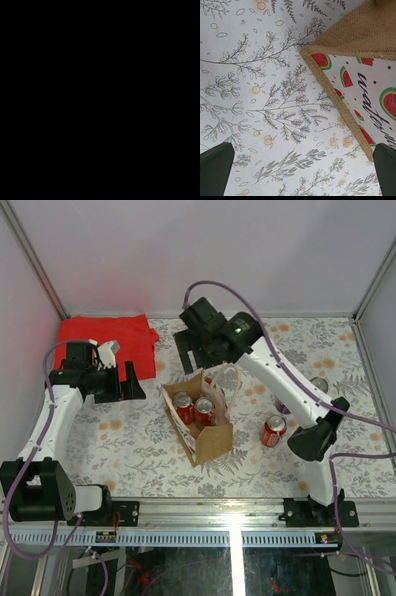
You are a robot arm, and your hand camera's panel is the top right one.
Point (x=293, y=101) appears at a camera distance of 30 cm.
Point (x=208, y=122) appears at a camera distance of 27 cm.
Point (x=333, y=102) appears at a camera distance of 33 cm.
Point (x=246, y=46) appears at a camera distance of 27 cm.
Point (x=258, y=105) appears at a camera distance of 29 cm.
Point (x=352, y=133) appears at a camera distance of 35 cm.
